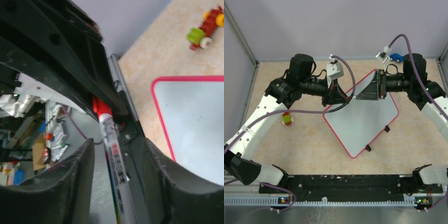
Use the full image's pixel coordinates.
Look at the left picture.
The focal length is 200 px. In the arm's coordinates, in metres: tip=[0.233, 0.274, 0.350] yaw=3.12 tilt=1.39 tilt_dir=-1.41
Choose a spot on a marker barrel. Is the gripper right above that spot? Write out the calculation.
Marker barrel: at (115, 156)
Spot straight below the gripper: (118, 141)
Error right in the picture ≈ 0.010 m
Error up in the picture ≈ -0.015 m
Picture right, in the arm's axes = (cos(yaw), sin(yaw)) = (cos(3.12), sin(3.12)) = (-1.000, 0.022)
Picture up, in the arm's axes = (-sin(yaw), cos(yaw)) = (-0.022, -1.000)
Move = error right * picture right + error up * picture up = 0.010 * (-1.000, 0.022) + (-0.015) * (-0.022, -1.000) = (-0.010, 0.015) m
Target = tip + move = (0.233, 0.274) + (-0.010, 0.015) = (0.223, 0.289) m
Length of the move = sqrt((-0.010)^2 + 0.015^2) = 0.018 m
Lined up (within 0.02 m)? 0.018 < 0.02, so yes
